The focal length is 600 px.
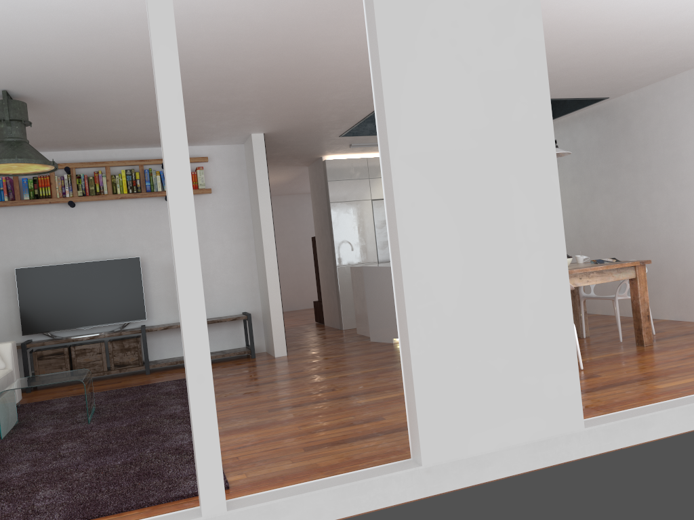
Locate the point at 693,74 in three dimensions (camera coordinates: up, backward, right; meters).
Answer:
(1.80, -5.85, 3.37)

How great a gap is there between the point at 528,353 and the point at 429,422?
20.9 inches

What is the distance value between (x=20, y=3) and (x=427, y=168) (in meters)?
2.32

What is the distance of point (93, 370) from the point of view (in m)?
6.33

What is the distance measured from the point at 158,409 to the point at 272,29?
9.44 feet

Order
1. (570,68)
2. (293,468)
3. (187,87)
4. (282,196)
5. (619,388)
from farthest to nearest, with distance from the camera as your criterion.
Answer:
(282,196) → (570,68) → (187,87) → (619,388) → (293,468)

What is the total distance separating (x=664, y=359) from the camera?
458cm

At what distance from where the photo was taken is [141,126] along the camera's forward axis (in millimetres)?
5875

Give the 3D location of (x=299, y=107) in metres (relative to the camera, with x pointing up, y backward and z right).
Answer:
(1.46, -5.76, -0.45)

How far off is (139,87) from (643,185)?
5.23m

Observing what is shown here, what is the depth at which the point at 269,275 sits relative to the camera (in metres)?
6.71

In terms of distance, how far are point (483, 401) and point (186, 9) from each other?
2.63 metres

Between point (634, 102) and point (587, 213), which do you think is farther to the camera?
point (587, 213)

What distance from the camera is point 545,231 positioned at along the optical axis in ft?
8.56

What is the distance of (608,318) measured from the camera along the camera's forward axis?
6.98 m

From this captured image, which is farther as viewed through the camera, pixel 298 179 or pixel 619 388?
pixel 298 179

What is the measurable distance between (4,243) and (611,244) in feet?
22.3

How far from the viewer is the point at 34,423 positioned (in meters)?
4.56

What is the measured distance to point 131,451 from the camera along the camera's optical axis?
3527mm

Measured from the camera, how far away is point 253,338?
679cm

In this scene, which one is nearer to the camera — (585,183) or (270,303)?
(270,303)

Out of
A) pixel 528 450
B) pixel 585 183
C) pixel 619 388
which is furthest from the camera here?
pixel 585 183

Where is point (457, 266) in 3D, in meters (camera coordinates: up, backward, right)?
(-0.03, -2.47, 0.46)
